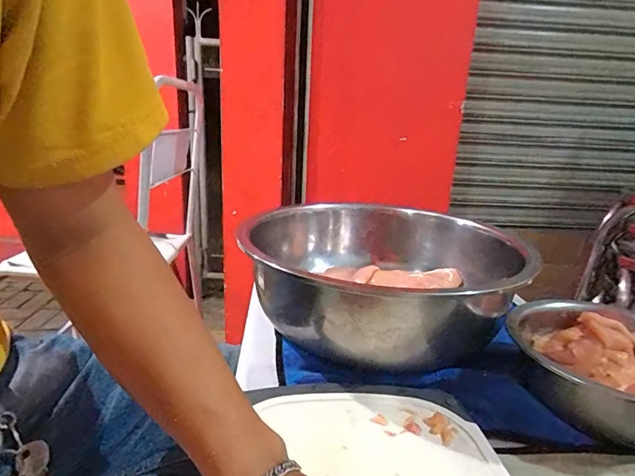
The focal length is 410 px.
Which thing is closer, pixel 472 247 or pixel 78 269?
pixel 78 269

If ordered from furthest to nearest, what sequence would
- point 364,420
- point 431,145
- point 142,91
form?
point 431,145
point 364,420
point 142,91

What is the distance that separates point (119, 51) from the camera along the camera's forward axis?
246mm

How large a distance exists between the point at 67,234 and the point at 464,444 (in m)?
0.36

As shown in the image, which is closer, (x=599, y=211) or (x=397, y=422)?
(x=397, y=422)

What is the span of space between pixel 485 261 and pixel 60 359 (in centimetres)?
54.4

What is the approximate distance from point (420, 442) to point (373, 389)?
0.08 metres

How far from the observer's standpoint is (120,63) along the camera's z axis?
0.812ft

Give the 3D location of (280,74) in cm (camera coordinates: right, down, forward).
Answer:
(-8.0, -35.5, 90.3)

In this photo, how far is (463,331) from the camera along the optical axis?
444 mm

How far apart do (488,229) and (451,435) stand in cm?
32.9

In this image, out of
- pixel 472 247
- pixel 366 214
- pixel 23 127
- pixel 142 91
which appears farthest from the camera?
pixel 366 214

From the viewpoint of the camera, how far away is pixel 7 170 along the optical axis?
231 millimetres

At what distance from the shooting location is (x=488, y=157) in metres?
1.27

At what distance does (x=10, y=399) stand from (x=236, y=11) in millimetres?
813

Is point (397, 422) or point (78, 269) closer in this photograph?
point (78, 269)

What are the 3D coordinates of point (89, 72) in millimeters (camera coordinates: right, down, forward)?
(-129, -94, 235)

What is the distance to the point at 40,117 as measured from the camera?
0.23 m

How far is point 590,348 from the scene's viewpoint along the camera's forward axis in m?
0.43

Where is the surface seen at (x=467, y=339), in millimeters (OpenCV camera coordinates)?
(161, 110, 443)

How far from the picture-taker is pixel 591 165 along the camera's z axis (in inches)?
49.76

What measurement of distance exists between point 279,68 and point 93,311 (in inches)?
29.42

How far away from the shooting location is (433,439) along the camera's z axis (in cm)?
35.6
